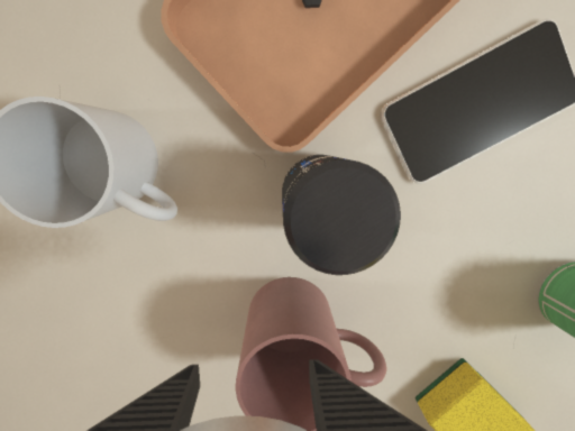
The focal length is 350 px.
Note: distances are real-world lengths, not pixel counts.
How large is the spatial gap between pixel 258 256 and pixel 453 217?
0.18 metres

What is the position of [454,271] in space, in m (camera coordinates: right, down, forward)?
(0.156, 0.052, 0.330)

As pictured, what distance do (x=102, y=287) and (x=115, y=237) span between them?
0.166 ft

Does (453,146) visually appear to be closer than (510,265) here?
Yes

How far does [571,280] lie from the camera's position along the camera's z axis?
30.6 centimetres

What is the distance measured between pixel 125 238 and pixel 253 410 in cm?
18.2

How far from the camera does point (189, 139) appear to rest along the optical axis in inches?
11.85

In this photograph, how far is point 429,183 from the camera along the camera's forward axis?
0.31 meters

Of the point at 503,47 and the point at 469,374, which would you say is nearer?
the point at 503,47

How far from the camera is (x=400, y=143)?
29.7cm

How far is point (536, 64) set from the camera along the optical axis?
0.943ft

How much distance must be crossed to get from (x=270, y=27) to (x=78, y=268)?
0.884ft

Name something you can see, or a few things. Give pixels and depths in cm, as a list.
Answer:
- sponge (467, 403): 31.6 cm
- mug (286, 360): 32.4 cm
- can (338, 213): 19.2 cm
- phone (481, 102): 29.2 cm

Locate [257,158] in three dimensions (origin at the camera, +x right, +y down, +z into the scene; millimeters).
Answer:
(-26, -49, 305)

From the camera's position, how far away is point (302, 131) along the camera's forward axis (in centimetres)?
29.9

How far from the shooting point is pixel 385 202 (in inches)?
7.52

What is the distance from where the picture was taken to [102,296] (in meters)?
0.33
